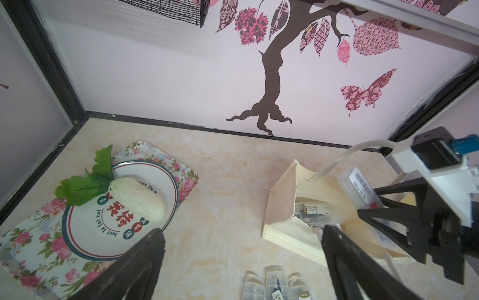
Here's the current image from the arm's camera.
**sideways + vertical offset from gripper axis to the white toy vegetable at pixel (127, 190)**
left by 226 millimetres, then down by 138 millimetres

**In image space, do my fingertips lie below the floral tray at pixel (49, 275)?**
no

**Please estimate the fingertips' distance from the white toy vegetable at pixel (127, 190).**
329 millimetres

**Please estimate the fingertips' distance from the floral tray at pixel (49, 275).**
387 millimetres

